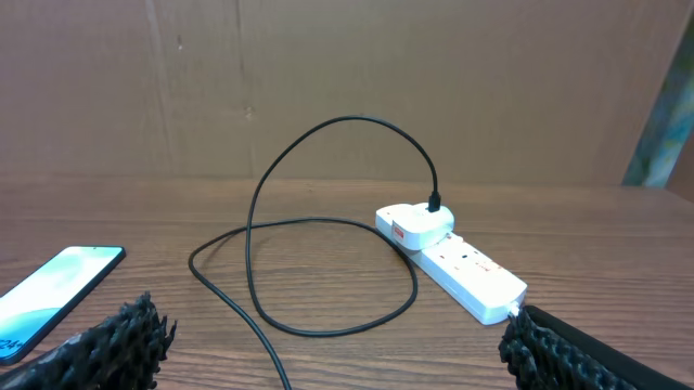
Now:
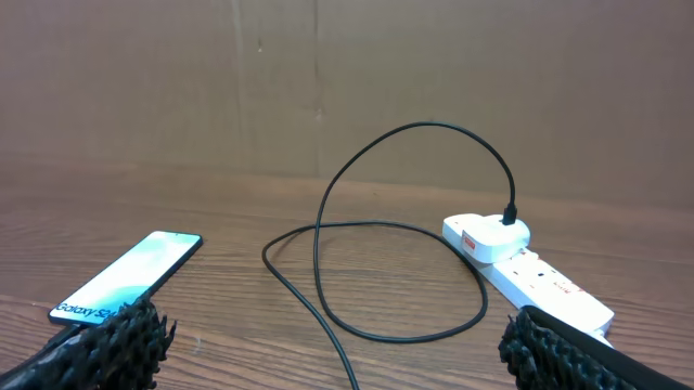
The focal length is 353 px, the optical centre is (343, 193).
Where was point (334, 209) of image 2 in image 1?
[268, 209]
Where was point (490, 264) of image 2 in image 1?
[419, 251]
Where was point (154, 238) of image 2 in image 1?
[68, 255]
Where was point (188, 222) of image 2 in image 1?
[107, 234]
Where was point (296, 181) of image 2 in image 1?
[229, 183]
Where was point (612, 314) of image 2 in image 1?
[525, 286]
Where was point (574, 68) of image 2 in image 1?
[487, 62]
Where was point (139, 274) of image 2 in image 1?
[48, 295]
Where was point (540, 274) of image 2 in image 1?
[464, 256]
